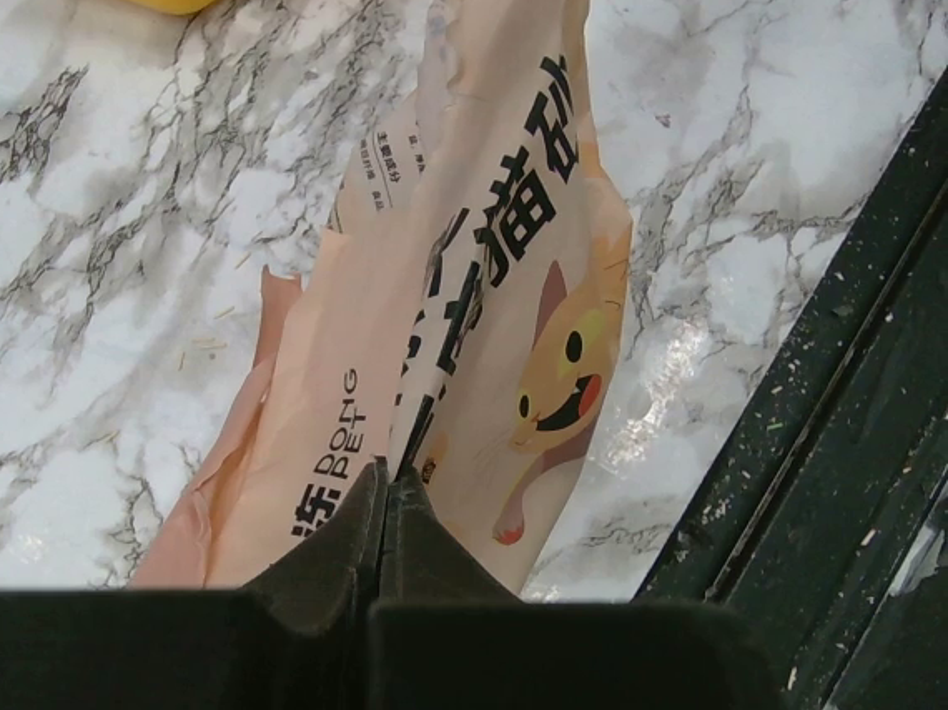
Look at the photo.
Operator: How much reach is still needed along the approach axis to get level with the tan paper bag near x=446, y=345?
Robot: around 1.9 centimetres
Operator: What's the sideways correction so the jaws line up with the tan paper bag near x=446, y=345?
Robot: right by 1.2 centimetres
